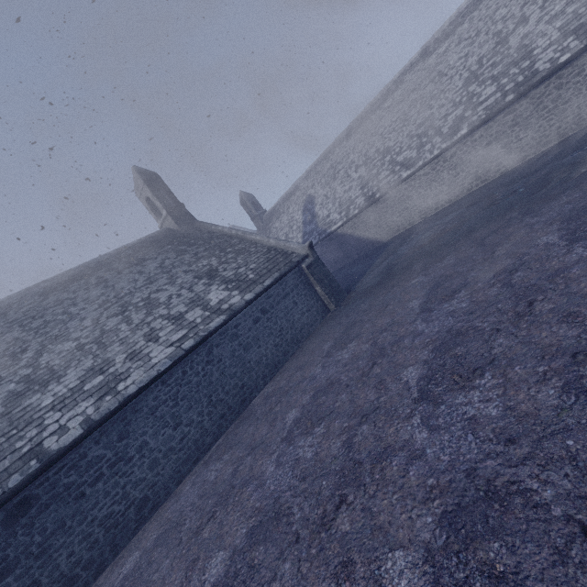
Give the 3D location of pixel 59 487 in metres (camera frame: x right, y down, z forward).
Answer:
(-5.57, 4.61, 6.97)

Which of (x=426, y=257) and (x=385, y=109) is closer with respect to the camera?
(x=426, y=257)

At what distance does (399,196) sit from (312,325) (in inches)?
451

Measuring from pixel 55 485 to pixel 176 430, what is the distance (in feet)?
9.33

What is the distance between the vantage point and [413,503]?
140 inches

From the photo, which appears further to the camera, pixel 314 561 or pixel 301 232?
pixel 301 232

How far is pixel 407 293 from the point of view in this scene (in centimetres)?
959

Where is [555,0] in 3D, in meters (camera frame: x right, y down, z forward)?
(11.74, -13.14, 13.16)

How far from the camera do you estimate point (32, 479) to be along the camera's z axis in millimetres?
6656

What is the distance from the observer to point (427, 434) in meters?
4.30

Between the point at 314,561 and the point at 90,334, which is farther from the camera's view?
the point at 90,334

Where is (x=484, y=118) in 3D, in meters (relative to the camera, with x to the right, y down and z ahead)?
(9.54, -8.72, 14.65)

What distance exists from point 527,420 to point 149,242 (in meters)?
17.1

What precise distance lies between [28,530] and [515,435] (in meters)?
9.68

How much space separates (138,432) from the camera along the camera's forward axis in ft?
27.0

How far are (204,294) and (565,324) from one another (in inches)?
425

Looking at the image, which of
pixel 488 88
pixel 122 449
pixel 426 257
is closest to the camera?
pixel 122 449

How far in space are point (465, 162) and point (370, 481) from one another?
17621mm

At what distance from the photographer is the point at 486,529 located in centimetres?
287

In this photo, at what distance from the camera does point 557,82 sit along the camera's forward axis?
12.8 meters

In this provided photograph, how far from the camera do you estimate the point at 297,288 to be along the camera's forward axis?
13.4 metres

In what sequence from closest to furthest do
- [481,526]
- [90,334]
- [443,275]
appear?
[481,526] < [443,275] < [90,334]

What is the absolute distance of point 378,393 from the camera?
5.96 m
